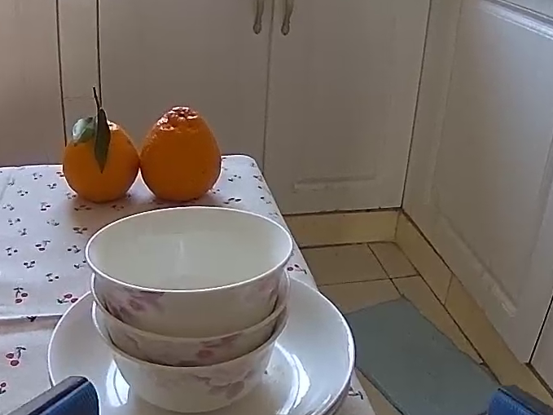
The vertical direction in the picture that takes the plain white bowl at (204, 387) to the orange at (177, 156) is up.
In distance from the camera, the orange at (177, 156) compared with the plain white bowl at (204, 387) is farther.
To be in the horizontal centre of the wrist-camera image, the orange at (177, 156) would need to be nudged to the right.
